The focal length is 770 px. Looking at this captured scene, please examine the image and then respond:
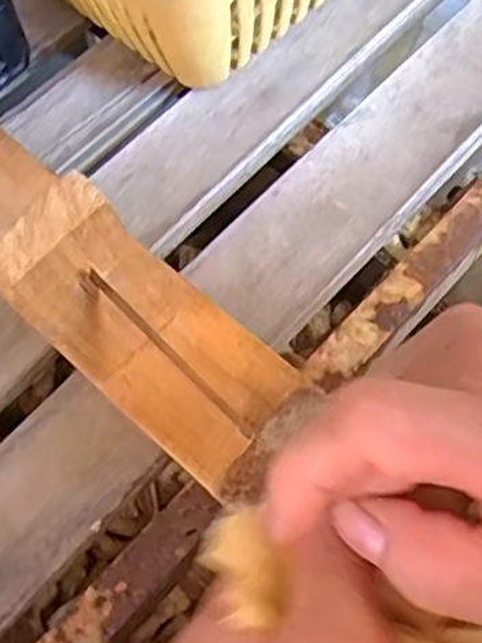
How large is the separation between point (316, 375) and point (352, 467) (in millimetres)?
160

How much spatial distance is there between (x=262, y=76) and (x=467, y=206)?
0.128m

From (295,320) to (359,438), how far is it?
0.174m

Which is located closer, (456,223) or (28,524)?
(28,524)

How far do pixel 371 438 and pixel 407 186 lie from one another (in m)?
0.219

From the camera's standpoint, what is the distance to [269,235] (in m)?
0.372

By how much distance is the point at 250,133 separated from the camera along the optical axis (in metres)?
0.390

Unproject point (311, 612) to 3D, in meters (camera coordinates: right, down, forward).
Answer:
(0.018, 0.073, 0.203)

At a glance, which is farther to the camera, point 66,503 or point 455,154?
point 455,154

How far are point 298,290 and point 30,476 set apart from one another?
0.141 metres

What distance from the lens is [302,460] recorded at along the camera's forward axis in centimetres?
18.9

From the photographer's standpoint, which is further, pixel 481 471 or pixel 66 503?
pixel 66 503

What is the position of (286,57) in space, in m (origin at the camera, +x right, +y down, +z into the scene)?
(0.025, -0.144, 0.411)

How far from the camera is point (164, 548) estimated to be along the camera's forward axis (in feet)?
1.050

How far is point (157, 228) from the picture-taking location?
0.372 m

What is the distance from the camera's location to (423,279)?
359 mm

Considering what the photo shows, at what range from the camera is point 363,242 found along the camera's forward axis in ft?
1.194

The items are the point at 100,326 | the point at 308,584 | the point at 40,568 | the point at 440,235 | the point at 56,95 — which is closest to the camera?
the point at 308,584

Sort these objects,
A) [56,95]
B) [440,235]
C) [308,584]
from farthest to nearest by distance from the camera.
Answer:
[56,95] → [440,235] → [308,584]

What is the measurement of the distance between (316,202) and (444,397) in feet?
0.665

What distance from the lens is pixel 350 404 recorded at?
0.604ft

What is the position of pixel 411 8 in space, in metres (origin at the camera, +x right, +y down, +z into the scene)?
(0.095, -0.173, 0.416)

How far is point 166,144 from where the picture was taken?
393mm
